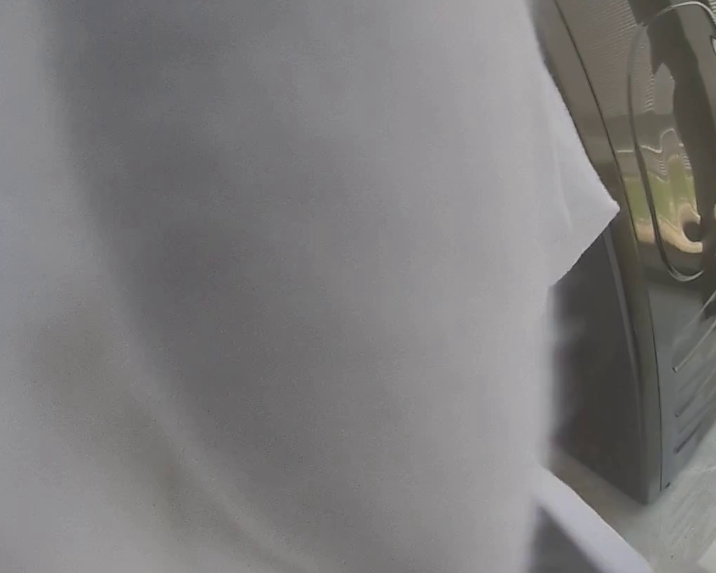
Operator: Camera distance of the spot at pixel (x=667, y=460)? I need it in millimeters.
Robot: About 382 millimeters from the camera.
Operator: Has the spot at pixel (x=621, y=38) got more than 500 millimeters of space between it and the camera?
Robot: No.
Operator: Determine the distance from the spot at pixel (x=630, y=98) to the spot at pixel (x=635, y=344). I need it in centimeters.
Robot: Looks like 22.4 centimeters.
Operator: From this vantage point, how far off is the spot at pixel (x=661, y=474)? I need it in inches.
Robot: Depth: 15.1 inches.
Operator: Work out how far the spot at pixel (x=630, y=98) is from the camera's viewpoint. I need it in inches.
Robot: Around 9.0 inches.
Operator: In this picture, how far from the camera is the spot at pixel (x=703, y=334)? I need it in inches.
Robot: That's 13.5 inches.
